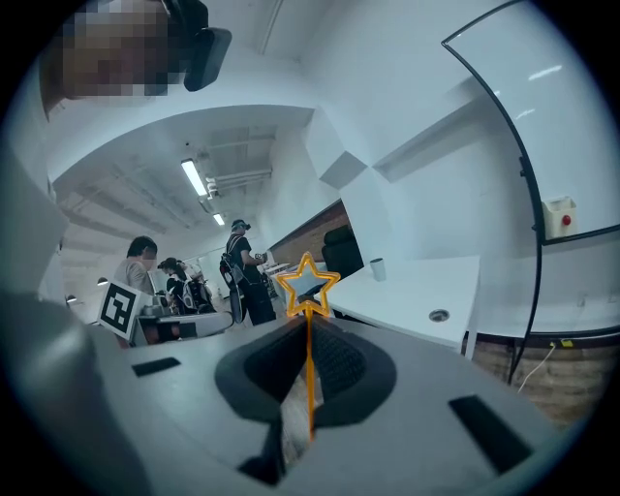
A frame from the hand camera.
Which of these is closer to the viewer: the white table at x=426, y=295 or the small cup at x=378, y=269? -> The white table
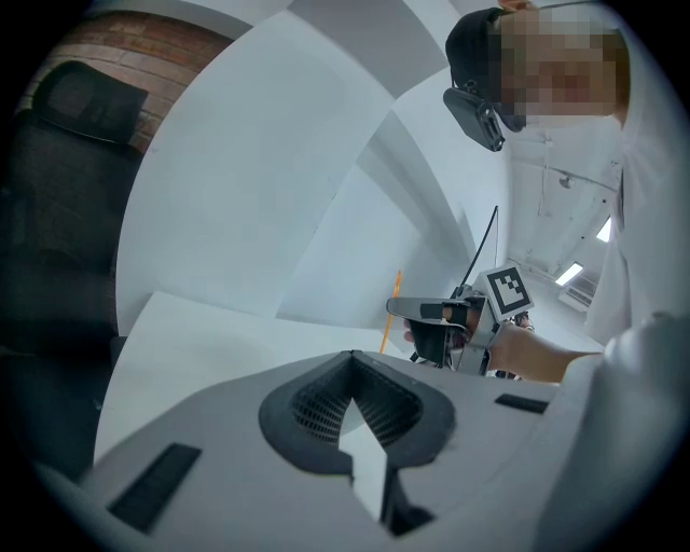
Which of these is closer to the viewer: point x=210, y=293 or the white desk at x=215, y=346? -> The white desk at x=215, y=346
